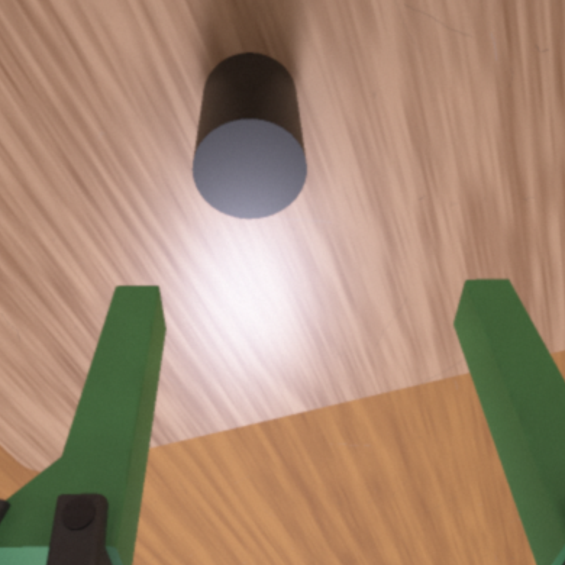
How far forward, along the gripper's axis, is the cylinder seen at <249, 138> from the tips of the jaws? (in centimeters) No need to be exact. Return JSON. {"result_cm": 6}
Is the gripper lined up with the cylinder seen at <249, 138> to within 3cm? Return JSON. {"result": true}
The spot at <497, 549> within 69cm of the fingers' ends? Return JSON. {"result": true}
